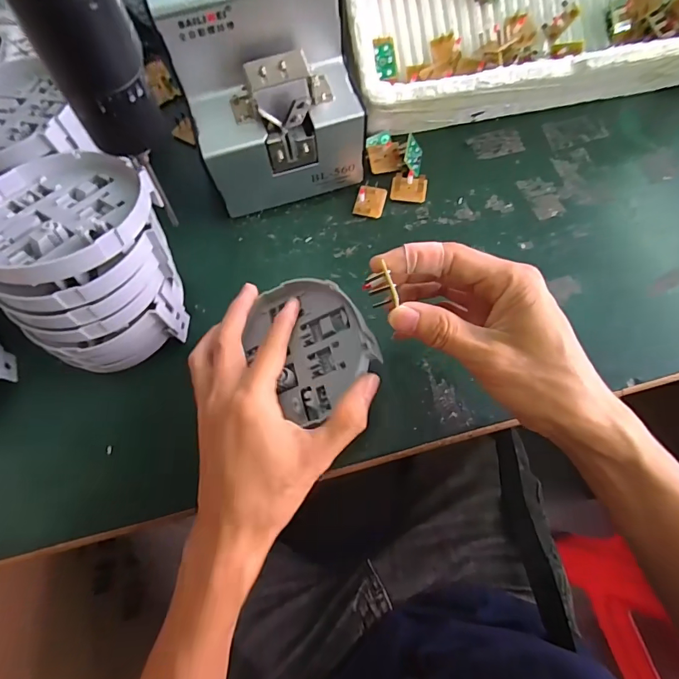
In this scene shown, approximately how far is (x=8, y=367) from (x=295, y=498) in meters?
0.25

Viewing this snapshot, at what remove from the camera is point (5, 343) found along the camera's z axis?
1.098 feet

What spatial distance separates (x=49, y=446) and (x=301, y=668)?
32.0cm

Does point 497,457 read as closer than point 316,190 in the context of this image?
No

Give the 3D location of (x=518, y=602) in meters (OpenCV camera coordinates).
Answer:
(0.181, 0.266, 0.433)

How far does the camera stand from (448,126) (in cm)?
40.1

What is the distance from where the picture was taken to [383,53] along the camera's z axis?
1.215 ft

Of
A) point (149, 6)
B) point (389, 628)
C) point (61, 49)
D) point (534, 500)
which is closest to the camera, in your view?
point (61, 49)

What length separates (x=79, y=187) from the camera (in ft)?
0.90

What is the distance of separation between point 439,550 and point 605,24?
20.83 inches

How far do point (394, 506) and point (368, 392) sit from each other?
0.33 metres

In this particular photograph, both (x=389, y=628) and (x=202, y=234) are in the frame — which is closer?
(x=202, y=234)

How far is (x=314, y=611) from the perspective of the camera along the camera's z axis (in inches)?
17.63

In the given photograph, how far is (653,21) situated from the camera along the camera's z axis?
371 mm

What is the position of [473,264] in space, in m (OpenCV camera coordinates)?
(0.074, -0.042, 0.236)

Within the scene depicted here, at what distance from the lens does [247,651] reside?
0.43 meters

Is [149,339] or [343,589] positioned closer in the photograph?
[149,339]

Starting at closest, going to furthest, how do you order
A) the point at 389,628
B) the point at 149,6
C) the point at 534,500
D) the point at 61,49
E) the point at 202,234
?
the point at 61,49
the point at 149,6
the point at 202,234
the point at 389,628
the point at 534,500

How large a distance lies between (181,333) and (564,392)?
0.27 m

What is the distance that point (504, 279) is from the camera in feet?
0.76

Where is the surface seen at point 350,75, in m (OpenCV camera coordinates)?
(0.009, -0.200, 0.324)

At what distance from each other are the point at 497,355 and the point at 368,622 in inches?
13.79

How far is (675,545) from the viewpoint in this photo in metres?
0.25
